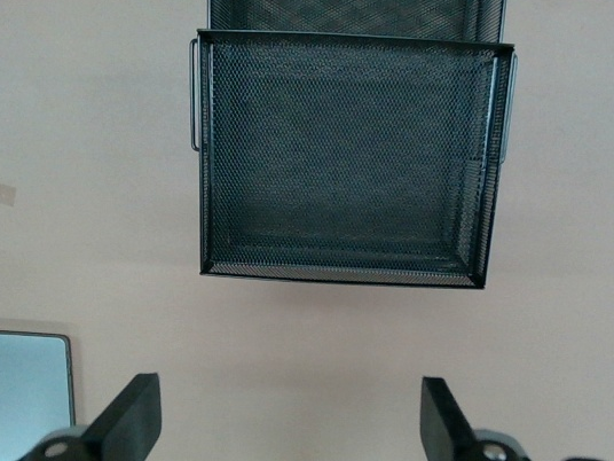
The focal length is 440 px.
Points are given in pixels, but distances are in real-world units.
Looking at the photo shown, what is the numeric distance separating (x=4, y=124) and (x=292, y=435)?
0.521 meters

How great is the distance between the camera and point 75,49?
501 mm

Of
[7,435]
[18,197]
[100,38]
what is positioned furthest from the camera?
[7,435]

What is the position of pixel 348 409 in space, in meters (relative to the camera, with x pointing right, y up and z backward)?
(0.055, -0.234, -0.579)

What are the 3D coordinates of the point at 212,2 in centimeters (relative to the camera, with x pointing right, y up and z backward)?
(-8.0, 19.3, -37.4)

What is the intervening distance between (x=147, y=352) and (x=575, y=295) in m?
0.544

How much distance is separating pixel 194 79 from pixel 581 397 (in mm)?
597

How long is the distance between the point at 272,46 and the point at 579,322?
0.489 meters

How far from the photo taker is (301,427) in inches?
23.15

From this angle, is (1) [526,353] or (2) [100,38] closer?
(2) [100,38]

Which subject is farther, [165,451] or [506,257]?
[165,451]

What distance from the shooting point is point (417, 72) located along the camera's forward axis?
1.583 feet

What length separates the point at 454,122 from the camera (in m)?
0.492

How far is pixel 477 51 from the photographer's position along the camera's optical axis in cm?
35.7

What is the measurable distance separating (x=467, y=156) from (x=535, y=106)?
13.5cm

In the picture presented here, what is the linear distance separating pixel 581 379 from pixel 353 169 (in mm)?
401

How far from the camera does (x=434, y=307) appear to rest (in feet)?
1.788

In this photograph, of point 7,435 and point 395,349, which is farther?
point 7,435

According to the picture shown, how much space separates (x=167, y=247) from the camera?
54.5cm

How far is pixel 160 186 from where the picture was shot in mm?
529

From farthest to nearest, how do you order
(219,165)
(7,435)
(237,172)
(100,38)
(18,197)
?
1. (7,435)
2. (18,197)
3. (100,38)
4. (237,172)
5. (219,165)

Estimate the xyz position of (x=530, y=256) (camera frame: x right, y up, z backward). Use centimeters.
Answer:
(27.2, -3.1, -52.6)

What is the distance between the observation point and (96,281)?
1.834 feet
